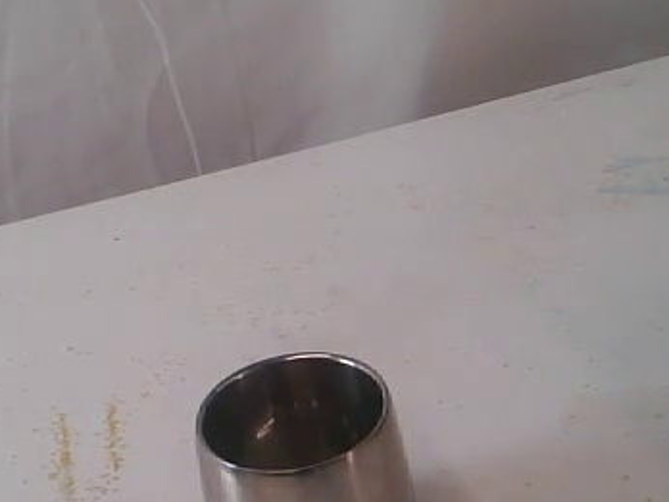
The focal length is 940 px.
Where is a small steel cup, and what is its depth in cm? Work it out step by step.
Position in the image: (298, 445)
Edge pixels: (204, 499), (407, 466)
Apparent size = √((407 - 204)² + (499 - 466)²) = 206 px
Real size ≈ 7.1 cm
Depth = focal length × real size / apparent size = 940 × 7.1 / 206 = 32.4 cm
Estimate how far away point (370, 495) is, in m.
0.311
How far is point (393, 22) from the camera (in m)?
0.761
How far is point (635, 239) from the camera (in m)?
0.518
